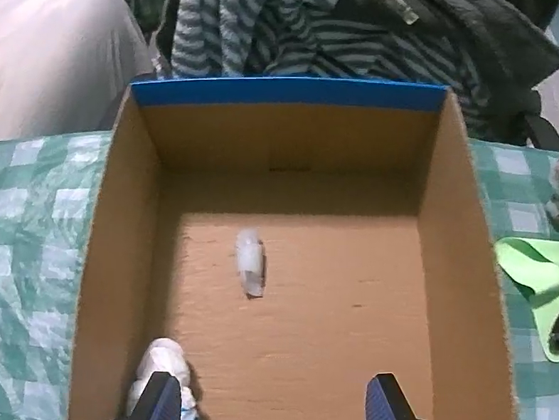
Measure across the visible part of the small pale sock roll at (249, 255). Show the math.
Actual size ≈ 5.3 cm
Edge pixels: (248, 228), (252, 297)
Apparent size = √((252 - 248)² + (297 - 228)²) = 69 px
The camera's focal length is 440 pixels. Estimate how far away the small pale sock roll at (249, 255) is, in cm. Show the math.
Distance = focal length · actual size / apparent size = 440 · 5.3 / 69 = 33.8 cm
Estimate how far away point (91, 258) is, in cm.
23.4
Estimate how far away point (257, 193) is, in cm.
36.3
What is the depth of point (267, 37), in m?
0.501
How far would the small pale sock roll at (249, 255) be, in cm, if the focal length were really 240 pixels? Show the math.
Distance = focal length · actual size / apparent size = 240 · 5.3 / 69 = 18.4 cm
